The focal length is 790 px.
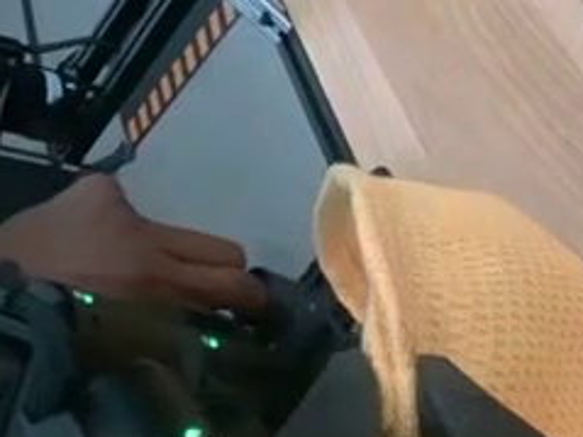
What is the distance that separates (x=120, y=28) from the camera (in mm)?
692

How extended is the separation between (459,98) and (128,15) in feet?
1.19

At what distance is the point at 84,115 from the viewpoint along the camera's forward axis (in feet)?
2.37

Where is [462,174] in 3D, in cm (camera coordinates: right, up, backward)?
(9.2, 2.3, -42.0)

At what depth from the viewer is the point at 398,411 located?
9.0cm

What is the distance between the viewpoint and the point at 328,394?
0.288 feet

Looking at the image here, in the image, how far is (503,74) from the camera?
41.0cm

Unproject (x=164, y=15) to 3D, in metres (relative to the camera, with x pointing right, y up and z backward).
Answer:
(-0.101, 0.162, -0.646)

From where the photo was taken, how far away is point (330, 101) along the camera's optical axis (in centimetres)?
50.6

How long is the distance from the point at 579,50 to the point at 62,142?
0.49 m

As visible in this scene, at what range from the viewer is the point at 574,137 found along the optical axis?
373 mm

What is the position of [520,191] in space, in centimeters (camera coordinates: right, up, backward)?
(11.5, 1.3, -39.1)

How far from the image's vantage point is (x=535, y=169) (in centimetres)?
38.7

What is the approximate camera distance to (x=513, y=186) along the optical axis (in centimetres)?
39.4
